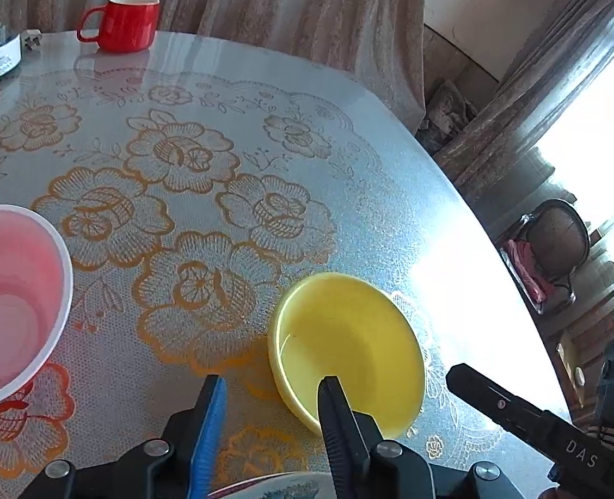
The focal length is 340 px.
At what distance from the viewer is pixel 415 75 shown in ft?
5.572

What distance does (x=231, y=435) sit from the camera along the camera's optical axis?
0.170 metres

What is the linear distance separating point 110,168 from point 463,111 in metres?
2.554

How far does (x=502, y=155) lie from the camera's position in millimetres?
1978

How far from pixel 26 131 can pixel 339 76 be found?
2.037 feet

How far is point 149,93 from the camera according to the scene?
1.112 ft

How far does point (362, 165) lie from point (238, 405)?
1.149 ft

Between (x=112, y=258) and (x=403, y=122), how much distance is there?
198.5 cm

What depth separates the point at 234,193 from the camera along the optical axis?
293 mm

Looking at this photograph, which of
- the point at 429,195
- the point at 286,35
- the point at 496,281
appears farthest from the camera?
the point at 286,35

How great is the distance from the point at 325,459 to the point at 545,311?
6.232ft

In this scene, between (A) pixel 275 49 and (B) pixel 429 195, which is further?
(A) pixel 275 49

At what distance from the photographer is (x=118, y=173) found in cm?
24.8

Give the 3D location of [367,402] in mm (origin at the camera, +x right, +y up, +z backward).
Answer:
(43, -101, -206)

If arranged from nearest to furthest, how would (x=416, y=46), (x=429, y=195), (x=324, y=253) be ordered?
(x=324, y=253) < (x=429, y=195) < (x=416, y=46)

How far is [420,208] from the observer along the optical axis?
446 millimetres

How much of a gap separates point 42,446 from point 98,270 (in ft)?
0.393

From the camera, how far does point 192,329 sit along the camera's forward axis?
0.653 feet

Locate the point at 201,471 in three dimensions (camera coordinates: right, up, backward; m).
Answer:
(-0.025, -0.054, -0.065)

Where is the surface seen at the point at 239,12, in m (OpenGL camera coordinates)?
(-0.281, 1.173, -1.307)

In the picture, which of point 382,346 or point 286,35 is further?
point 286,35

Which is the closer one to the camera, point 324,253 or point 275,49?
point 324,253

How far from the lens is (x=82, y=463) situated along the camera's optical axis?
118mm
